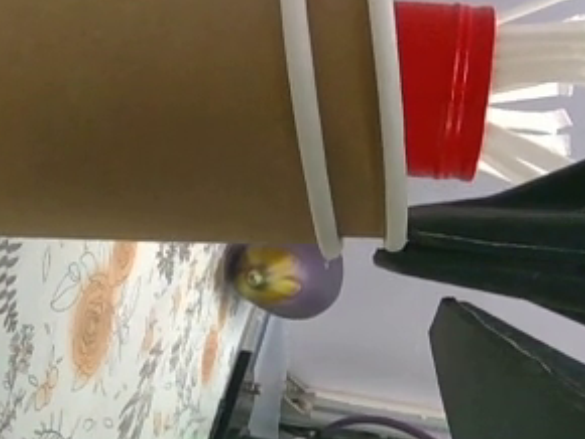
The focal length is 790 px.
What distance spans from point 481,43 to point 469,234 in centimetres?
30.2

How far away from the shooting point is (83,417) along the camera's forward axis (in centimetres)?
32.2

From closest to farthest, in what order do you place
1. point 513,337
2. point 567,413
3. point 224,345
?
1. point 567,413
2. point 513,337
3. point 224,345

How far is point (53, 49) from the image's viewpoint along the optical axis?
0.135 metres

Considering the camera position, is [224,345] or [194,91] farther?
[224,345]

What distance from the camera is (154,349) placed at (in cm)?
40.7

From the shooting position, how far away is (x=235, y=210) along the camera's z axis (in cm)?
14.5

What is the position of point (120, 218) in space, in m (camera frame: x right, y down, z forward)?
(-0.034, 0.000, 0.154)

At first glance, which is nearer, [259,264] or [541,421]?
[541,421]

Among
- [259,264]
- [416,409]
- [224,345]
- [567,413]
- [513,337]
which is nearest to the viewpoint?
[567,413]

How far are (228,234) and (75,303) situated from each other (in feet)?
0.534

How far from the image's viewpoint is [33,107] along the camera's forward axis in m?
0.139

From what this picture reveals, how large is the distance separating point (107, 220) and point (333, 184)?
0.157ft

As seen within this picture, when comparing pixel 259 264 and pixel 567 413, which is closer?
pixel 567 413

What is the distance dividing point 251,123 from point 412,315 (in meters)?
0.759

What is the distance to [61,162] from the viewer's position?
0.471 ft

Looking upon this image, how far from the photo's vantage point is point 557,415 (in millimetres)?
101

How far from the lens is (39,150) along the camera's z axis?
0.469 ft

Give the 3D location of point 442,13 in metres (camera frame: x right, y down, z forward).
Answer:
(0.084, -0.117, 0.456)

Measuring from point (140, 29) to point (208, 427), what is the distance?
0.465m

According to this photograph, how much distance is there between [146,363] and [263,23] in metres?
0.301

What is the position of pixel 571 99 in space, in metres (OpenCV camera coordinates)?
(0.228, -0.099, 0.676)

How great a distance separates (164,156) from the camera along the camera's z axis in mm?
138
